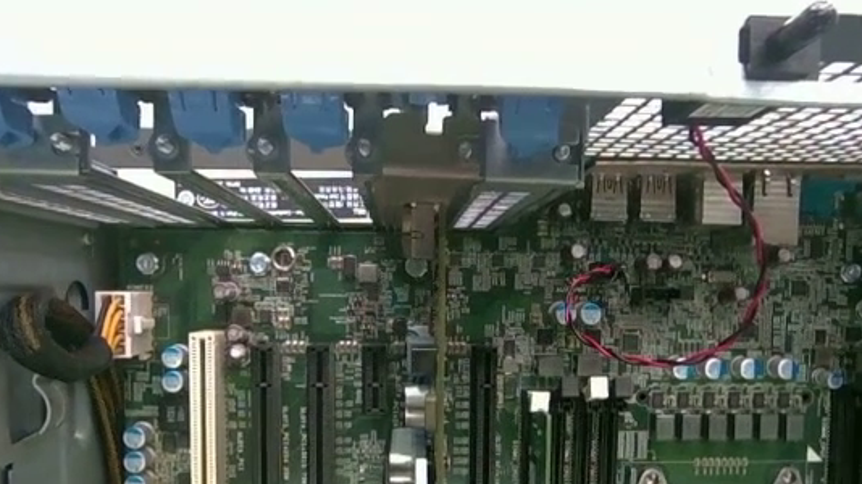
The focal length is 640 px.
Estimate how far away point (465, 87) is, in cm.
9.0
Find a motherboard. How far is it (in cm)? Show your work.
Pixel: (322, 358)
Opposite edges: (126, 400), (832, 414)
Size in the image = √((832 - 126)² + (414 - 400)²) = 706 px
Physical size ≈ 27.3 cm
Distance from the camera = focal length × physical size / size in the image = 640 × 27.3 / 706 = 24.7 cm
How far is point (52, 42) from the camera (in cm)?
8.7
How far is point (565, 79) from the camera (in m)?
0.09
